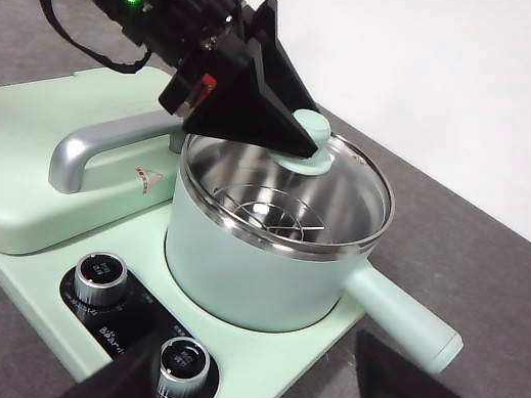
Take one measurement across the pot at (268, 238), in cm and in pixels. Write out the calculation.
True size ≈ 15.1 cm
Edge pixels: (303, 328), (347, 141)
Size in pixels = sqrt((347 - 303)^2 + (328 - 141)^2) = 192 px
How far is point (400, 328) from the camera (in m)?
0.301
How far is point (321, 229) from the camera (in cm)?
38.5
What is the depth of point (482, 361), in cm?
45.5
